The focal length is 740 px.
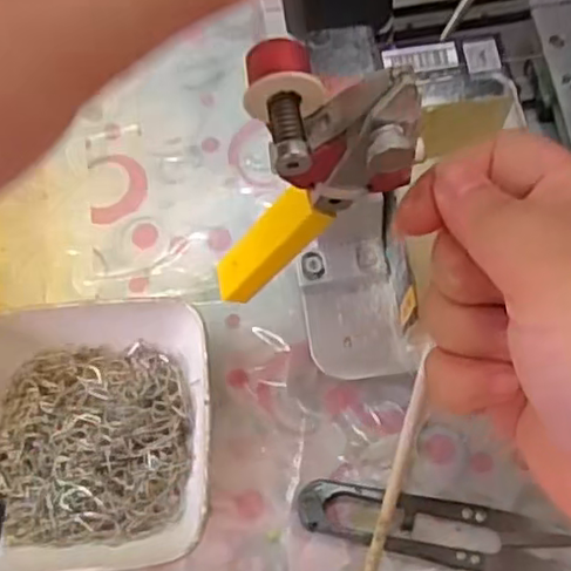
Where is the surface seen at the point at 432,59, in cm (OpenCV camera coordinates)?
(5.5, -8.5, 27.1)

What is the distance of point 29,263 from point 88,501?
111mm

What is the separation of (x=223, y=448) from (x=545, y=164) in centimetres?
16.6

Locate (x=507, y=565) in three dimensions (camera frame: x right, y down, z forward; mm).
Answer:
(81, 102, 270)

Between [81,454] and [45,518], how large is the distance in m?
0.025

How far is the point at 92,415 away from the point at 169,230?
86mm

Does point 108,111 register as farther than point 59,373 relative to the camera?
Yes

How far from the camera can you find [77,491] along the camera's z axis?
0.910ft

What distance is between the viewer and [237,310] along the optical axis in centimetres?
31.3

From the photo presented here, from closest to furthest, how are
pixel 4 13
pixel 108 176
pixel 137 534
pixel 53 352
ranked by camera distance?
pixel 4 13 → pixel 137 534 → pixel 53 352 → pixel 108 176

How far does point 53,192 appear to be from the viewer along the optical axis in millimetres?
340

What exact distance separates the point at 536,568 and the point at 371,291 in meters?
0.116

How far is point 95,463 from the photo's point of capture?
27.9 cm

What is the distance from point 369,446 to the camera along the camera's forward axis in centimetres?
29.1

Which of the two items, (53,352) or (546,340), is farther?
(53,352)

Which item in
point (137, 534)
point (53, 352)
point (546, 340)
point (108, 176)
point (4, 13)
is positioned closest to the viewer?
point (4, 13)

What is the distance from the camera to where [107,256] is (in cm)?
32.6

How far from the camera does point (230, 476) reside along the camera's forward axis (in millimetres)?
289

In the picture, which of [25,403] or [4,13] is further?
[25,403]

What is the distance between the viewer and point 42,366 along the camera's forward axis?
30.3 centimetres

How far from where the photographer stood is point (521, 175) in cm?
19.5

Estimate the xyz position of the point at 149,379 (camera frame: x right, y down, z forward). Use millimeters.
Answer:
(-53, 36, 294)

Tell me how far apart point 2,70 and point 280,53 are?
93 mm
